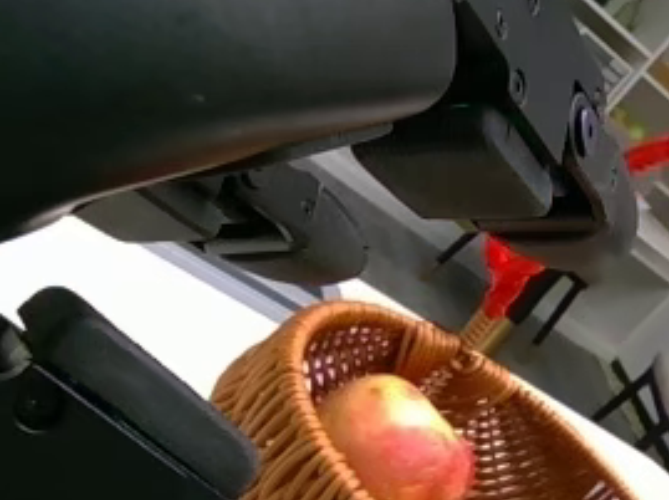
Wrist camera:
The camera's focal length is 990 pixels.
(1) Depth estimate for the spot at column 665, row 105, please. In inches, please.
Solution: 150.5 in
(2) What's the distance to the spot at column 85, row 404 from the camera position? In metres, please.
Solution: 0.088 m
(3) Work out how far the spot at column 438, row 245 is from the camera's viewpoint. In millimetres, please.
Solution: 3860 mm
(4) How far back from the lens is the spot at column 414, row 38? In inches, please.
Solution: 3.6 in
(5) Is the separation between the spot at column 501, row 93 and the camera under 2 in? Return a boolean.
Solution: false
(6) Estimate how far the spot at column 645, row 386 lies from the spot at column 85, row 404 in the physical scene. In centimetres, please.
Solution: 374.4 cm
